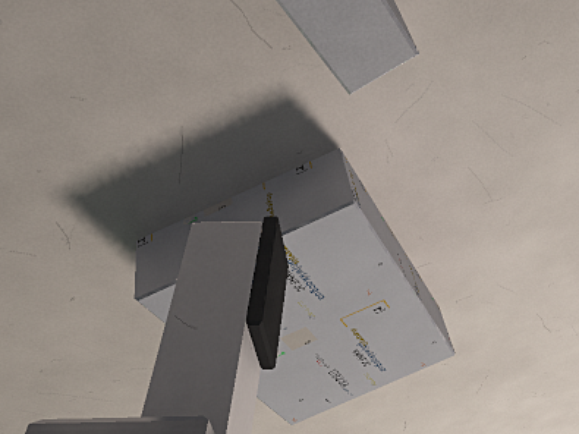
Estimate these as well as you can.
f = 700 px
Of point (169, 32) and the box located at (333, 289), the shallower in depth is point (169, 32).
As for point (494, 160) and point (217, 22), the farther away is point (494, 160).
In this image, the depth of point (477, 430) is roughly 41.1 cm.
Point (402, 186) lies at roughly 25.6 cm from the camera.
Of point (474, 195) and point (353, 197), the lower depth value goes to point (353, 197).
Point (477, 430) and the box located at (333, 289) are 21.3 cm apart.
